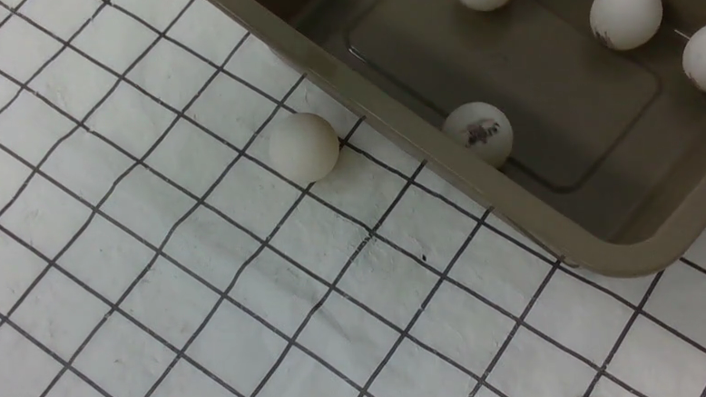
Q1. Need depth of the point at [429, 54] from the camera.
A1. 20.4 inches

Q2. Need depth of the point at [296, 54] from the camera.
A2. 16.3 inches

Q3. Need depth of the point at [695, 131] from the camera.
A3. 19.1 inches

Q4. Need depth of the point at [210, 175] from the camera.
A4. 19.2 inches

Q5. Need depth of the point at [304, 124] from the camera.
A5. 18.3 inches

